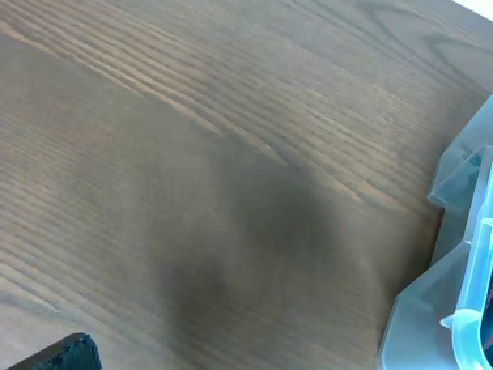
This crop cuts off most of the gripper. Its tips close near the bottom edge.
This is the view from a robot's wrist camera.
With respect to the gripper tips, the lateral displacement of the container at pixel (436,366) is 8.6 centimeters to the right.
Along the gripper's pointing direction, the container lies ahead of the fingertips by 11.2 centimeters.
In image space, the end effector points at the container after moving down.
